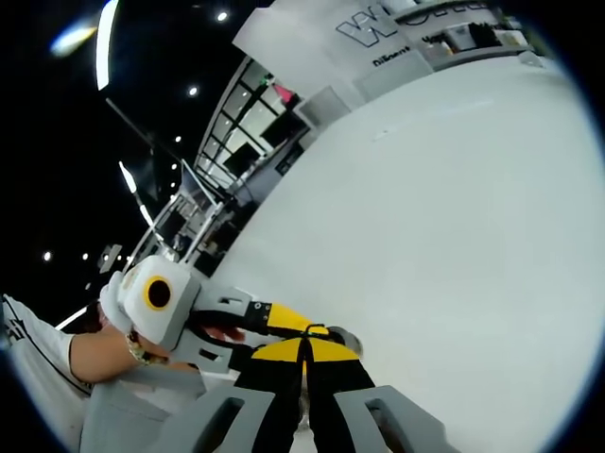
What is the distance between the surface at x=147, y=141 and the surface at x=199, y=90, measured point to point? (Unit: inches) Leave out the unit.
128.1
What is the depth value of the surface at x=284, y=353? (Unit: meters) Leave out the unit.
0.079
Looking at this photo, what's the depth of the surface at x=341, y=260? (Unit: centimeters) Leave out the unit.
21.9
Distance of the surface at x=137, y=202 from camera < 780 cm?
yes
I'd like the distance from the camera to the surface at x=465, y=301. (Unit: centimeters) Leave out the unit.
9.8
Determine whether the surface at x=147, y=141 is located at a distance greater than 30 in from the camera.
no
